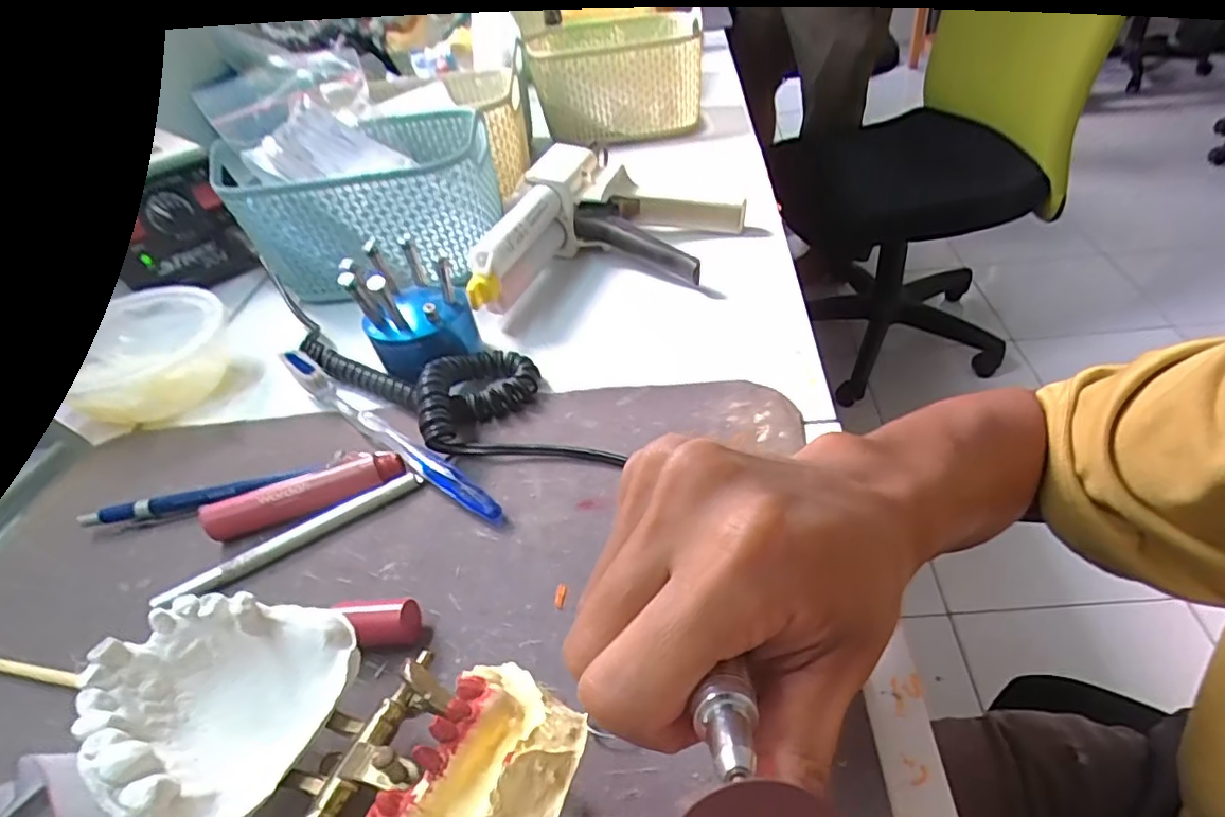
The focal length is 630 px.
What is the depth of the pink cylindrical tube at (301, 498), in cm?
29.9
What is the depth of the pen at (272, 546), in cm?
28.6
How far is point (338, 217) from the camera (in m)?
0.415
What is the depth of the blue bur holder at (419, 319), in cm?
36.1
